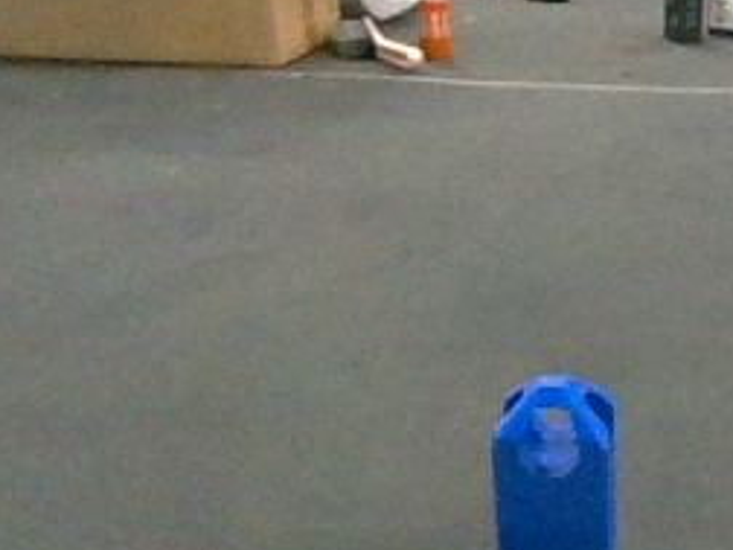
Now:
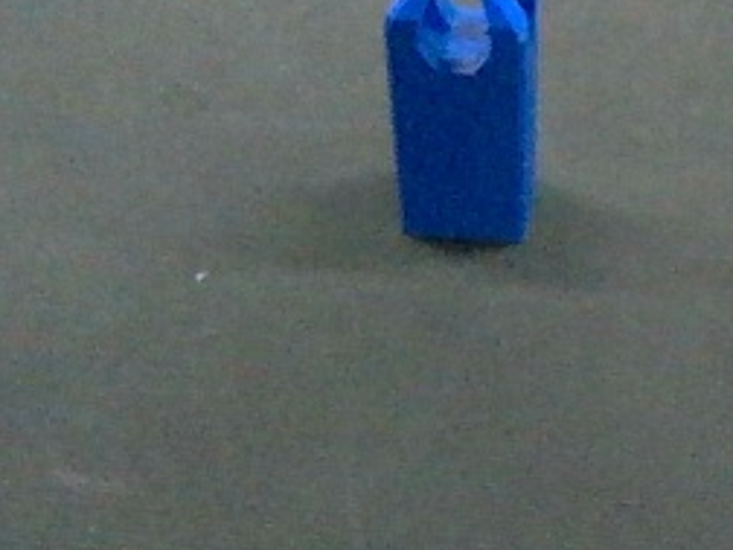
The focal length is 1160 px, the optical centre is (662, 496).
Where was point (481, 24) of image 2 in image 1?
[570, 437]
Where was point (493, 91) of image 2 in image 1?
[580, 490]
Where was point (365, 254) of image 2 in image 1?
out of view
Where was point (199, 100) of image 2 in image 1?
[327, 506]
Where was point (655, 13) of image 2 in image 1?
[712, 409]
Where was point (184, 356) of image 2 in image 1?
out of view
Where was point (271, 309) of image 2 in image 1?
out of view
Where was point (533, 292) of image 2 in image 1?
out of view
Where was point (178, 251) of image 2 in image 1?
out of view
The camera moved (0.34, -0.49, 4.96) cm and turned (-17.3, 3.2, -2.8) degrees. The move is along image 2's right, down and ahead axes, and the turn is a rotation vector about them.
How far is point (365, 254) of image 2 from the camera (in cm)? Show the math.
Match in image 1: out of view, so can't triangulate
Depth by eye ≈ 41.6 cm
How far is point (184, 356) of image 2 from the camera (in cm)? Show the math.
Match in image 1: out of view, so can't triangulate
Depth by eye ≈ 37.2 cm
